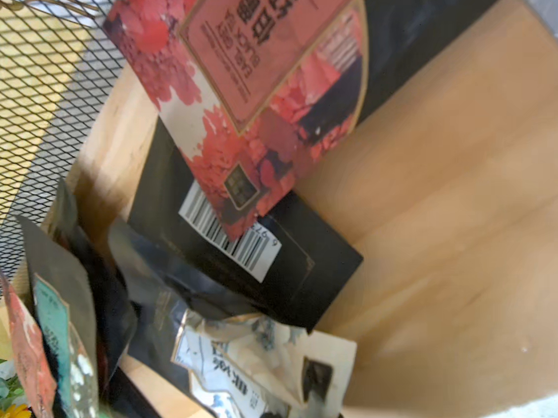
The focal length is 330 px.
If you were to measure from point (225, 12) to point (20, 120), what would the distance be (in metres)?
0.496

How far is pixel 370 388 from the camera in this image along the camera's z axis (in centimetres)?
9.4

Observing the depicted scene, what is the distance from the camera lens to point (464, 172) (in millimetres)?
77

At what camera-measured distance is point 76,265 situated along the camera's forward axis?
0.429 feet

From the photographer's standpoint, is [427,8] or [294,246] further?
[294,246]

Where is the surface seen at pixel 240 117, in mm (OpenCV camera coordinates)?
(-11, -24, 100)

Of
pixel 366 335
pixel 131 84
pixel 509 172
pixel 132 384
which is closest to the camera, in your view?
pixel 509 172

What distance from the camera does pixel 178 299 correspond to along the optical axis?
0.355 ft

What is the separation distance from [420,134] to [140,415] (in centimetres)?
16.1

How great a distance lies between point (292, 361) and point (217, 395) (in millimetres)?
35

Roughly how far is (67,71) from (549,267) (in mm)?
530

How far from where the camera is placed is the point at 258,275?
0.106 metres

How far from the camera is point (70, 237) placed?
0.154 m

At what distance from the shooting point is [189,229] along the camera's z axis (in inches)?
4.61

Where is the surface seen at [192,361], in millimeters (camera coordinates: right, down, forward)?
(-28, 48, 108)

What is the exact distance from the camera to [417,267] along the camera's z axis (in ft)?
0.275

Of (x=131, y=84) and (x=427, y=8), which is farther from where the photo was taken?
(x=131, y=84)

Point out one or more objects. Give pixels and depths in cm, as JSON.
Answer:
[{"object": "crumpled white-and-blue tea bag", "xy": [247, 373], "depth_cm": 9.1}]
